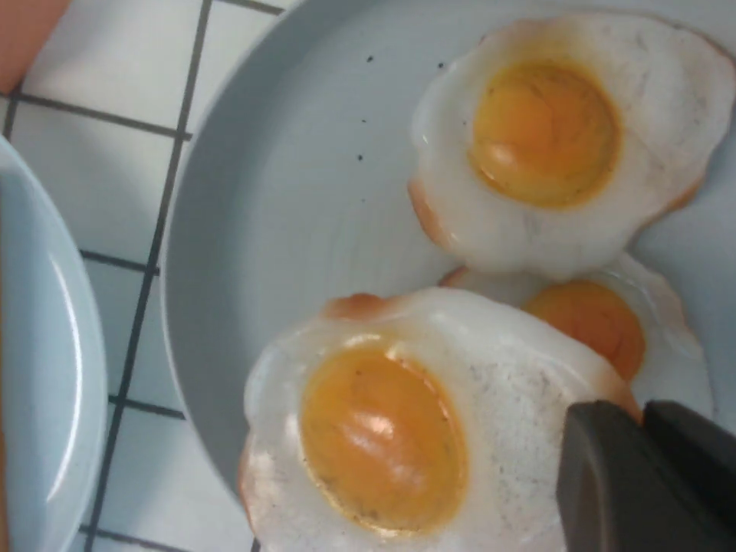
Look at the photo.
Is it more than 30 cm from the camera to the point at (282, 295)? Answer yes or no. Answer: No
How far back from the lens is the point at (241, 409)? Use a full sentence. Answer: The point at (241, 409) is at a depth of 20.3 cm.
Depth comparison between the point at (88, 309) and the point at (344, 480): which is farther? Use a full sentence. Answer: Of the point at (88, 309) and the point at (344, 480), the camera is farther from the point at (88, 309).
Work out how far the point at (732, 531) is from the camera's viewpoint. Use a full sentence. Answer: Looking through the camera, the point at (732, 531) is about 8.1 cm away.
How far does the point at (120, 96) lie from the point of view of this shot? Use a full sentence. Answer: The z-distance from the camera to the point at (120, 96) is 20.5 cm.
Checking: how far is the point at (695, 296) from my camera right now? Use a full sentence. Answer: Judging by eye, the point at (695, 296) is 20.3 cm from the camera.
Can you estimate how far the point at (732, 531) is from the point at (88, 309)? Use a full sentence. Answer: Taking depth into account, the point at (88, 309) and the point at (732, 531) are 16.1 cm apart.
